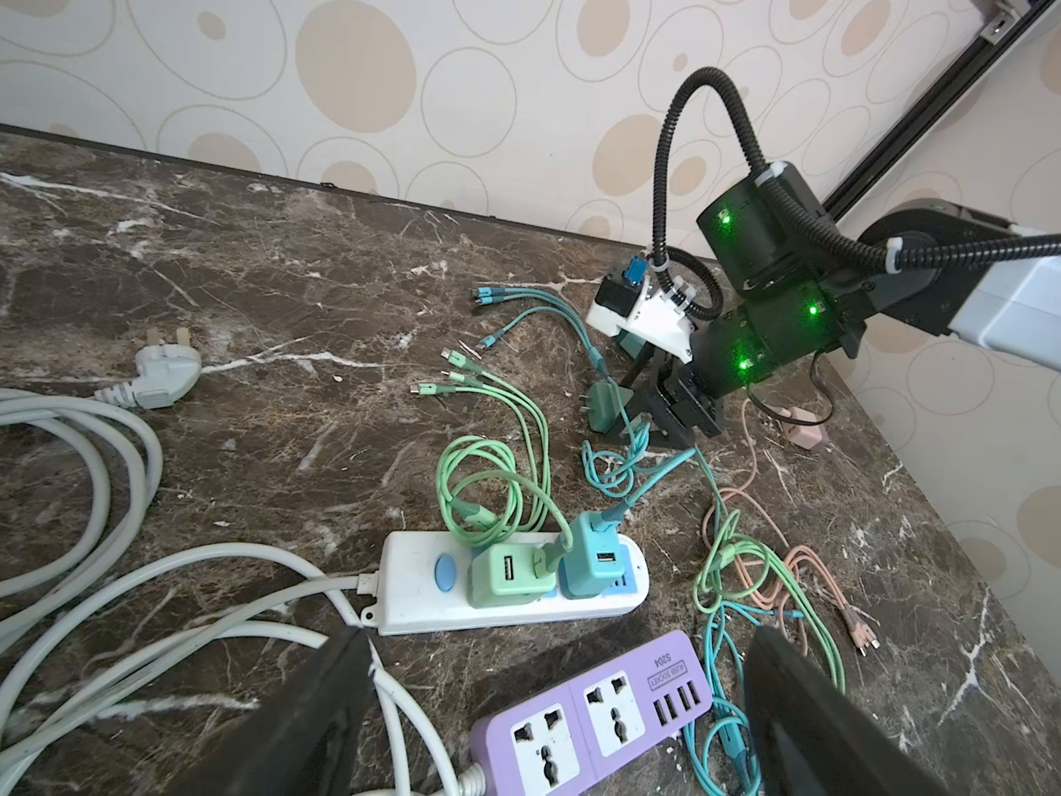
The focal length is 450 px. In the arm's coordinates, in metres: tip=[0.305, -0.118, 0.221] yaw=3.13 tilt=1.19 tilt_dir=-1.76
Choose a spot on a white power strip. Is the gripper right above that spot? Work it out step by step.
White power strip: pixel (413, 606)
Where the gripper would land: (398, 739)
Error right in the picture ≈ -0.007 m, ignoring height (the point only appears right of the landing spot because of the viewpoint)
Error up in the picture ≈ 0.058 m
Picture right, in the arm's axes = (cos(yaw), sin(yaw)) = (cos(3.13), sin(3.13)) = (-1.000, 0.012)
Picture up, in the arm's axes = (-sin(yaw), cos(yaw)) = (-0.012, -1.000)
Move = error right · picture right + error up · picture up = -0.007 · (-1.000, 0.012) + 0.058 · (-0.012, -1.000) = (0.006, -0.058) m
Target = tip + move = (0.305, -0.118) + (0.006, -0.058) = (0.311, -0.176) m
Distance to move = √(0.006² + (-0.058)²) = 0.058 m
Lined up (within 0.02 m)? 0.058 ≥ 0.02, so no
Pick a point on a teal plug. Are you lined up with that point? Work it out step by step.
Teal plug: pixel (590, 565)
Where the gripper would land: (398, 739)
Error right in the picture ≈ 0.087 m
Error up in the picture ≈ 0.078 m
Picture right, in the arm's axes = (cos(yaw), sin(yaw)) = (cos(3.13), sin(3.13)) = (-1.000, 0.012)
Picture up, in the arm's axes = (-sin(yaw), cos(yaw)) = (-0.012, -1.000)
Move = error right · picture right + error up · picture up = 0.087 · (-1.000, 0.012) + 0.078 · (-0.012, -1.000) = (-0.088, -0.077) m
Target = tip + move = (0.305, -0.118) + (-0.088, -0.077) = (0.217, -0.195) m
Distance to move = √((-0.088)² + (-0.077)²) = 0.117 m
Lined up (within 0.02 m)? 0.117 ≥ 0.02, so no
